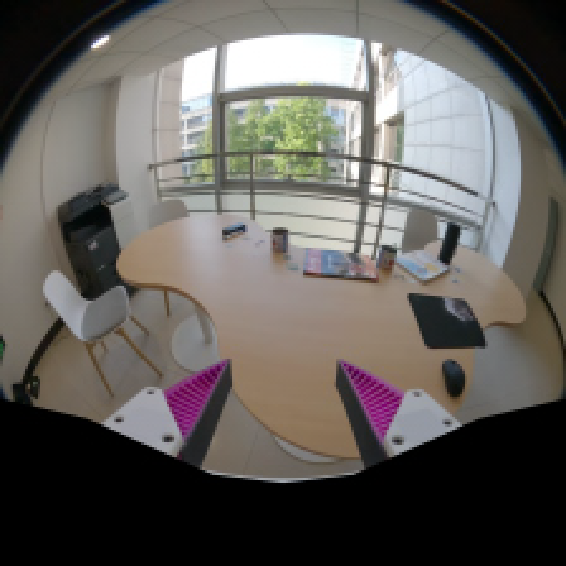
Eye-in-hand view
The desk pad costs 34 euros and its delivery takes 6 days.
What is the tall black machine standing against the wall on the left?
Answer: A printer.
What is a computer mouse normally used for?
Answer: It is used to move a pointer and click on things on a computer screen.
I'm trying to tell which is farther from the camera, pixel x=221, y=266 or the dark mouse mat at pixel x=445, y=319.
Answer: pixel x=221, y=266
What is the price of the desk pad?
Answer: 34 euros.
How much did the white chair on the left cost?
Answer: Can't tell from the photo.
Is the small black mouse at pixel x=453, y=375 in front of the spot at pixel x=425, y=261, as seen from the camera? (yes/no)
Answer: yes
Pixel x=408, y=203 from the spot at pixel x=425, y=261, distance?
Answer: 52 in
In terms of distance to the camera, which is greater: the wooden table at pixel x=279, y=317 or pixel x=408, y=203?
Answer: pixel x=408, y=203
